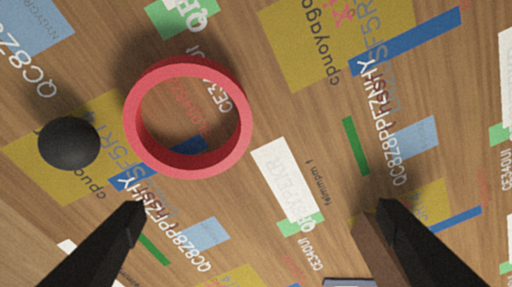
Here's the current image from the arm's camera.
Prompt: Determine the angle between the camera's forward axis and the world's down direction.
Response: 29 degrees.

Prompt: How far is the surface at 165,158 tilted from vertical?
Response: 0 degrees.

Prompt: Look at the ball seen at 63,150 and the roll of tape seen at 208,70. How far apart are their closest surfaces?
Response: 2 centimeters.

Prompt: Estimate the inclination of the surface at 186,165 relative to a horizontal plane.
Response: 90 degrees.

